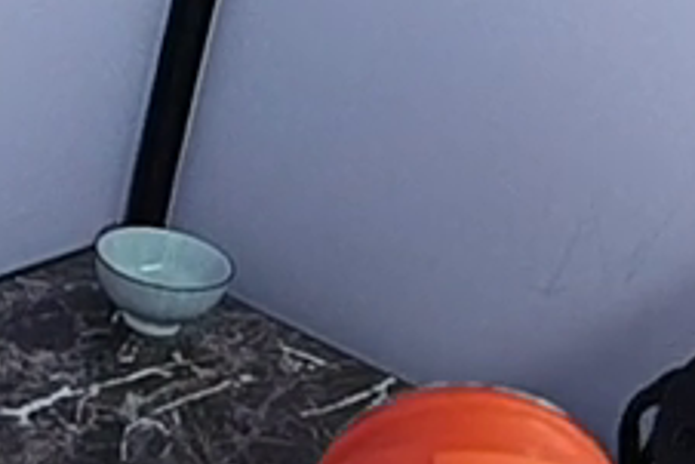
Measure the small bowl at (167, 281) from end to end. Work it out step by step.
Actual size ≈ 9.8 cm
Opposite edges: (103, 282), (229, 282)
Size in the image = 229 − 103 = 126 px
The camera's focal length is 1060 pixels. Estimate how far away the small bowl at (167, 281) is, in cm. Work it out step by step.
Distance from the camera = focal length × actual size / size in the image = 1060 × 9.8 / 126 = 82.4 cm
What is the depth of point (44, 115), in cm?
83.6
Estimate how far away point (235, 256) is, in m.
1.009
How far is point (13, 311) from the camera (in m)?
0.775
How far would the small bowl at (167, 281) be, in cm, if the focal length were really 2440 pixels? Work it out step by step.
Distance from the camera = focal length × actual size / size in the image = 2440 × 9.8 / 126 = 189.8 cm
